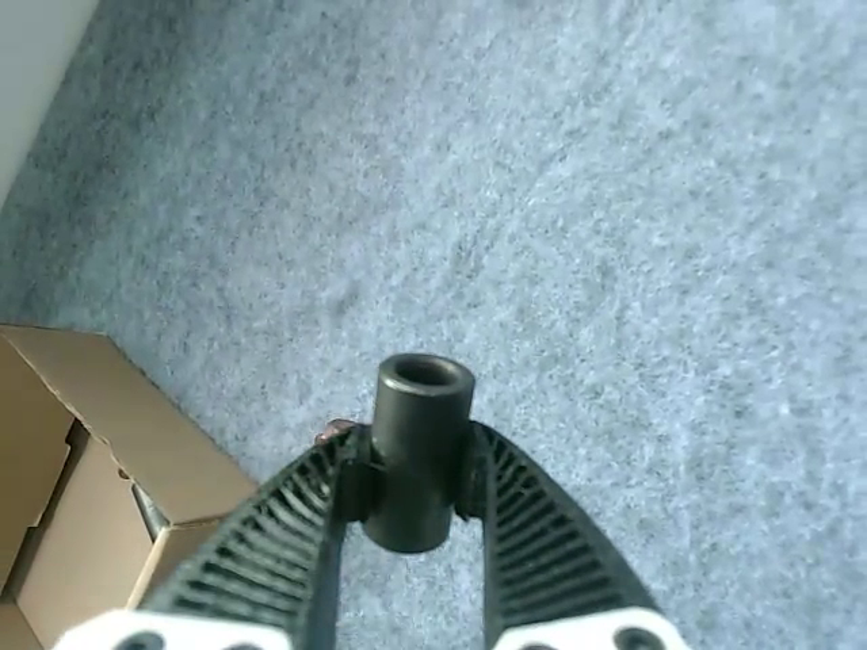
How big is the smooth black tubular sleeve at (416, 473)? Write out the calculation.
Real span ≈ 3.9 cm
Endpoints: (409, 553), (427, 355)
Span in the image = √((427 - 409)² + (553 - 355)²) = 199 px
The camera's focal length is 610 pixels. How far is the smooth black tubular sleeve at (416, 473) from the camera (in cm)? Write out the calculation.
Depth = focal length × real span / span in the image = 610 × 3.9 / 199 = 12.0 cm
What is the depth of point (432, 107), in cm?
23.3
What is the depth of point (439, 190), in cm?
22.7
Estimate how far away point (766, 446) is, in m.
0.17
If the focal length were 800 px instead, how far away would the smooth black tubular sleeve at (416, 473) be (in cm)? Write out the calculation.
Depth = focal length × real span / span in the image = 800 × 3.9 / 199 = 15.7 cm
